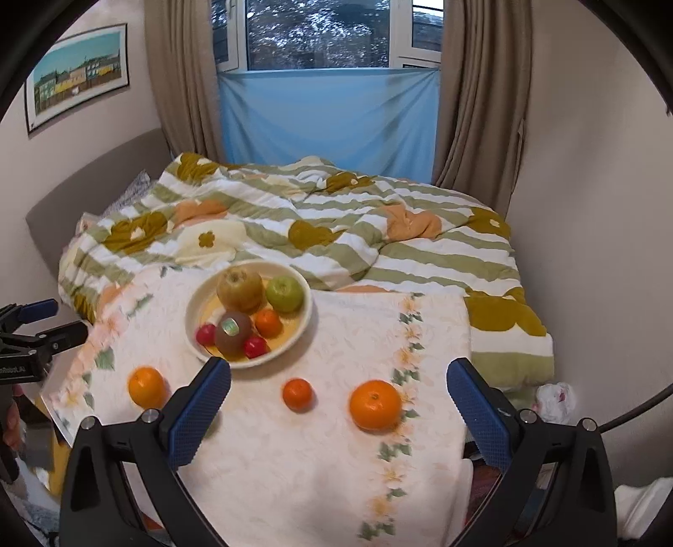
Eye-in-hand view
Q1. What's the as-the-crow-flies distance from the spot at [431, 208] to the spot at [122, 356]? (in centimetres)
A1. I'd say 108.3 centimetres.

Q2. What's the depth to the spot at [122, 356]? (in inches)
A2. 12.3 inches from the camera.

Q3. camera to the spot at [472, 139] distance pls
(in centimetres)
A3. The camera is 99.6 centimetres from the spot at [472, 139].

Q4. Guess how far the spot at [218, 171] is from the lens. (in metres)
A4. 0.975 metres from the camera.

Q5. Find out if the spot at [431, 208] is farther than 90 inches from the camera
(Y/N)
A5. N

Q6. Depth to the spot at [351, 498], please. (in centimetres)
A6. Looks like 20.6 centimetres.

